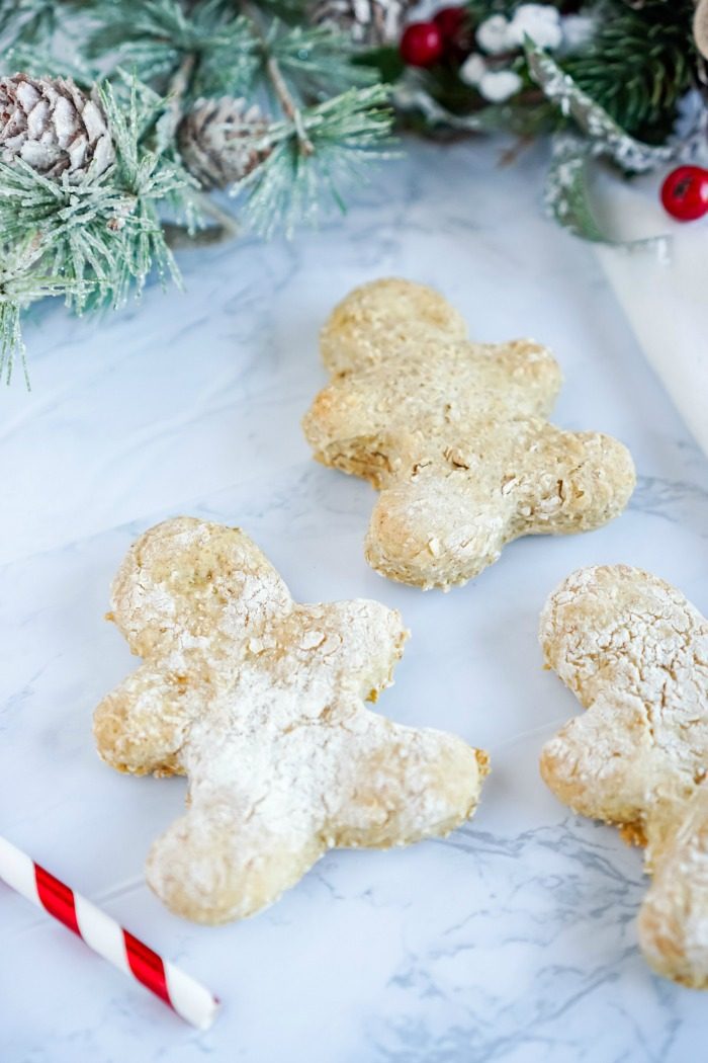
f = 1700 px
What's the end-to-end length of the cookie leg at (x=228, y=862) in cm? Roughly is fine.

about 3 cm

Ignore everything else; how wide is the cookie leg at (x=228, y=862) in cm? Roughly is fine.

about 2 cm

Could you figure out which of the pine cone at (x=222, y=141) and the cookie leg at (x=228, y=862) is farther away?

the pine cone

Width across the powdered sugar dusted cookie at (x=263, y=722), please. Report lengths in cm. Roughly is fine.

about 6 cm

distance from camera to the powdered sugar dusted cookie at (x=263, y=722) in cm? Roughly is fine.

about 31 cm

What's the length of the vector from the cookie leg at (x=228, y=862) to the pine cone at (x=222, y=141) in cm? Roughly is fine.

about 16 cm

